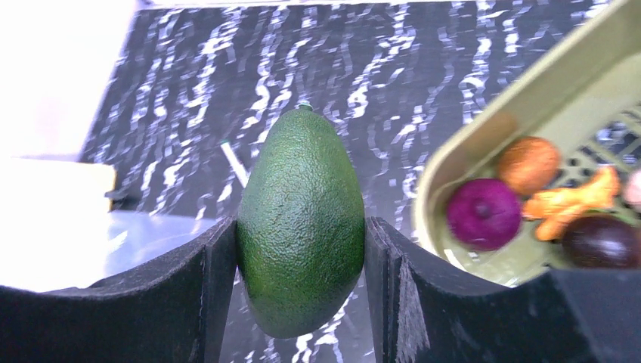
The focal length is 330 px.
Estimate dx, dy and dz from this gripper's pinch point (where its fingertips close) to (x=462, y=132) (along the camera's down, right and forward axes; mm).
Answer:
(-59, 121, 110)

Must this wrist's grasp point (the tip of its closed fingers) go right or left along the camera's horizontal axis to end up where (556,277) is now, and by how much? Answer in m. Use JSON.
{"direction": "right", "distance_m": 0.034}

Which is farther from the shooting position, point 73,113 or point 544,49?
point 73,113

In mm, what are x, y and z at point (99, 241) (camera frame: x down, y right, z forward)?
(96, -374, 549)

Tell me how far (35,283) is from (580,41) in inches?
29.66

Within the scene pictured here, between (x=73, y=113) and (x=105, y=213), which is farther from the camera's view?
(x=73, y=113)

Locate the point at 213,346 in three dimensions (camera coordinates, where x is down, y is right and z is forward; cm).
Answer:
(5.1, -3.4, 10.4)

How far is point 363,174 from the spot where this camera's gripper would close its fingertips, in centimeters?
31.2

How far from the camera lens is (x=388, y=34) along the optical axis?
493 mm

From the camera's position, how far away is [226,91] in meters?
0.57

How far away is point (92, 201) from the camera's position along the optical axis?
1.838 feet

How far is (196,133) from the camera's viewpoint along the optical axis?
0.57 meters

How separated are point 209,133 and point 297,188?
0.48 meters

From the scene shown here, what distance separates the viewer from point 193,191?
1.785 ft

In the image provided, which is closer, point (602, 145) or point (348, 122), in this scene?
point (602, 145)

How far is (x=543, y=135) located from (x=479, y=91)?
0.10 meters

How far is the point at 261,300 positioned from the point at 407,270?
65 millimetres

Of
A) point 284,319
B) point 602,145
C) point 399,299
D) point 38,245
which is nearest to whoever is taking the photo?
point 399,299

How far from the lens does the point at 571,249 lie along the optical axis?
1.000 feet

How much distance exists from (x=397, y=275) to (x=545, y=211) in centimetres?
33.0

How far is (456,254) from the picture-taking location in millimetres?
381

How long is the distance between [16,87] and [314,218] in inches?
28.73

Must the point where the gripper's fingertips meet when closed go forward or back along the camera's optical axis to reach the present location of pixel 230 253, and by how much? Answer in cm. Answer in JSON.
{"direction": "back", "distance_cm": 2.4}

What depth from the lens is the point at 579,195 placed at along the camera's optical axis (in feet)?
1.08

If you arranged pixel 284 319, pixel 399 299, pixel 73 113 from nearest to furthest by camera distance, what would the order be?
1. pixel 399 299
2. pixel 284 319
3. pixel 73 113

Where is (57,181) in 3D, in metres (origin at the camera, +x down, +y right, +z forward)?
(-0.006, -0.451, 0.555)

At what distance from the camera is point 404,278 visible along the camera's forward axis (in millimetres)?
82
